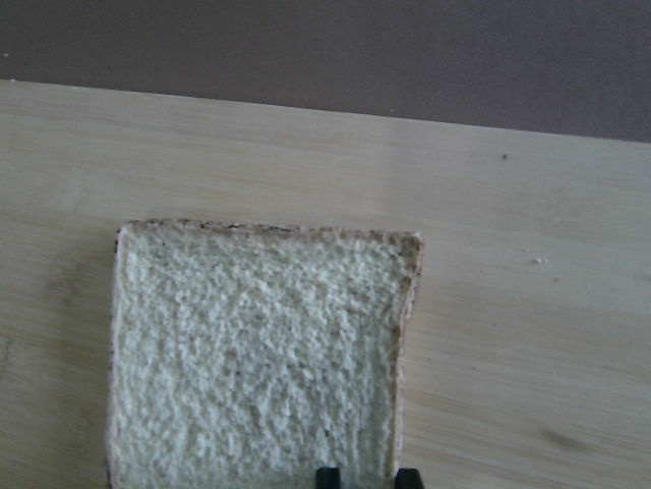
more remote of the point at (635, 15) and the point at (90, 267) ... the point at (90, 267)
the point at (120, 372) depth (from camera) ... 162 mm
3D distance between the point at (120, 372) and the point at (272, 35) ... 144 mm
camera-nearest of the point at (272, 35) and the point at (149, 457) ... the point at (149, 457)
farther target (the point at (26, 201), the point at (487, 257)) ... the point at (26, 201)
